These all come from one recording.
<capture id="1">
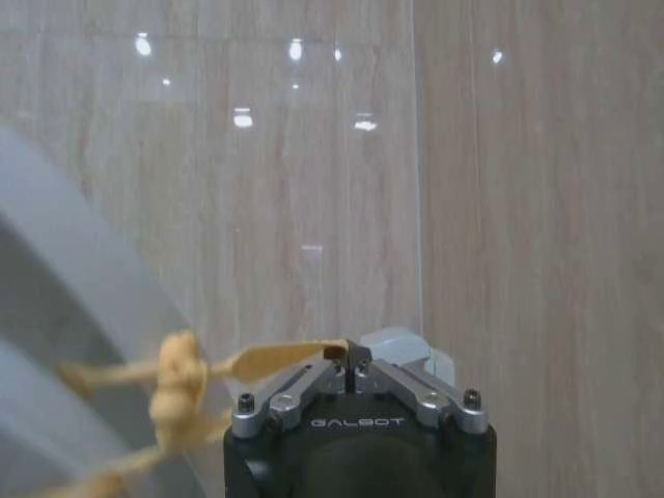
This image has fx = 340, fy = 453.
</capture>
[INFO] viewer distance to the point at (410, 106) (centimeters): 80
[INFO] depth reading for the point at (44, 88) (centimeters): 71
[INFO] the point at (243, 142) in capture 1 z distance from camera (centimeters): 76
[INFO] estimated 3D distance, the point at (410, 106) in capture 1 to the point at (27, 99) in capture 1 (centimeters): 84
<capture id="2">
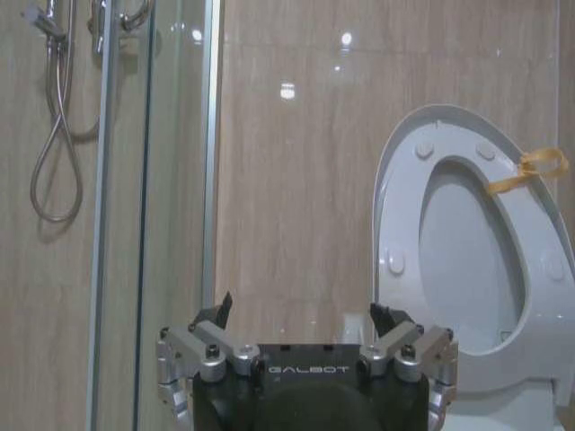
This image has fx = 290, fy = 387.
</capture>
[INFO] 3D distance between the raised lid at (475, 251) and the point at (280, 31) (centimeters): 73
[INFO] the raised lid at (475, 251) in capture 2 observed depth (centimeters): 62
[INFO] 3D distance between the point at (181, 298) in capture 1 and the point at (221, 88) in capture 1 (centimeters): 36
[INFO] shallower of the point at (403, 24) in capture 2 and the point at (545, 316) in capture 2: point at (545, 316) in capture 2
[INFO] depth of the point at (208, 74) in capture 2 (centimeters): 86
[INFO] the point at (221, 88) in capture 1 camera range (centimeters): 76
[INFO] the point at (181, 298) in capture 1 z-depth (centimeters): 71
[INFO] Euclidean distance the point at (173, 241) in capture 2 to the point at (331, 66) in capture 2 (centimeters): 62
